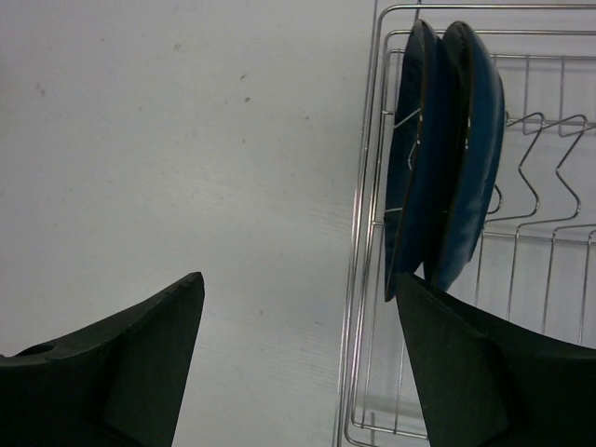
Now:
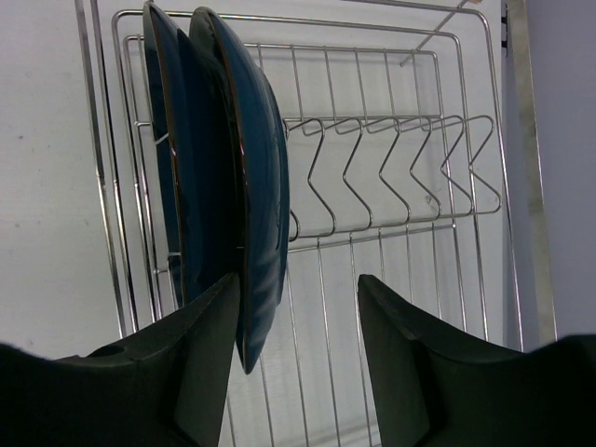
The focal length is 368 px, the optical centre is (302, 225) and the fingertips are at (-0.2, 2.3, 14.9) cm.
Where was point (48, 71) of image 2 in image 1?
[335, 75]
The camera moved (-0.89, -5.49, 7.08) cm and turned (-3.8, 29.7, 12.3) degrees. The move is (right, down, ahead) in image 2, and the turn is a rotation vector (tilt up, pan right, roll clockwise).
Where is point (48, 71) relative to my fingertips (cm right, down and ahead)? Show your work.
Match in image 1: (335, 75)
Lens distortion: too large to triangulate
Depth ~ 26.4 cm
Right of the camera ~ -18.5 cm
Down from the camera ~ -11.3 cm
Offset = (right, down, depth) - fingertips = (-18.5, -11.3, 26.4) - (-0.2, 2.3, 14.9) = (-18.3, -13.6, 11.5) cm
Is that point where the fingertips would close? no
